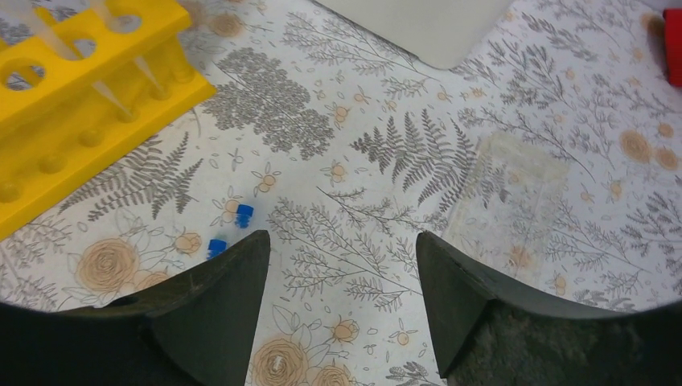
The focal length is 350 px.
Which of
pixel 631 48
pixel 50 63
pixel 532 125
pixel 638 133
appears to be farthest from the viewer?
pixel 631 48

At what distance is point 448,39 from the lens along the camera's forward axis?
1.062 ft

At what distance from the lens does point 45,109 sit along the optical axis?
0.201 m

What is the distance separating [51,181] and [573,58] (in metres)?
0.533

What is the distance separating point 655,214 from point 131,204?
501mm

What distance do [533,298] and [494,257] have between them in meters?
0.252

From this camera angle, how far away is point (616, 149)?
14.87 inches

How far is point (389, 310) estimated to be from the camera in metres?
0.281

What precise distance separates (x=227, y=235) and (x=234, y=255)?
176 millimetres

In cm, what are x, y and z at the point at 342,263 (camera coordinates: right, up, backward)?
(-0.2, -5.4, -28.6)

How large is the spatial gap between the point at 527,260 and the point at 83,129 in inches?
15.09

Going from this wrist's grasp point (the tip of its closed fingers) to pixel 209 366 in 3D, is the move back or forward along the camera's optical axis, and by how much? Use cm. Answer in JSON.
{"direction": "back", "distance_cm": 6.4}

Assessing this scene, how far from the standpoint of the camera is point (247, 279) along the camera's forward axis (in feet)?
0.381

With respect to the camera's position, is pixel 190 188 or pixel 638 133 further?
pixel 638 133

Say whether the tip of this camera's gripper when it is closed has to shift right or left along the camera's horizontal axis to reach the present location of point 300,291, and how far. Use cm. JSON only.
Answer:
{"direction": "left", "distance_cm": 3.4}

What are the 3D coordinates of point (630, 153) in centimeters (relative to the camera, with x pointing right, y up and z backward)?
(31.7, 4.8, -38.0)

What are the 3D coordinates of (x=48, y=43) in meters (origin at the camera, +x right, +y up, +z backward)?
(-0.164, 0.085, -0.191)

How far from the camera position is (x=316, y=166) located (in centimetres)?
30.8

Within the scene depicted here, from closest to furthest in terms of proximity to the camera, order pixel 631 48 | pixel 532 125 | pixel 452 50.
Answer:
pixel 452 50 → pixel 532 125 → pixel 631 48

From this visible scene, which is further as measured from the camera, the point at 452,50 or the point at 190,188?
the point at 452,50

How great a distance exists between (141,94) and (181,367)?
0.906 feet

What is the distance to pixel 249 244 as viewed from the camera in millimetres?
125

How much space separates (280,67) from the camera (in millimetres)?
332

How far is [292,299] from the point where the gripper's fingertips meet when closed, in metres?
0.142

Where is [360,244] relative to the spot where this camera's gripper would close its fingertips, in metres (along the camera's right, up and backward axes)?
(0.015, -0.021, -0.145)

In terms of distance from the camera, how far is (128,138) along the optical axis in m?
0.272

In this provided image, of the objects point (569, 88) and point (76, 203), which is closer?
point (76, 203)
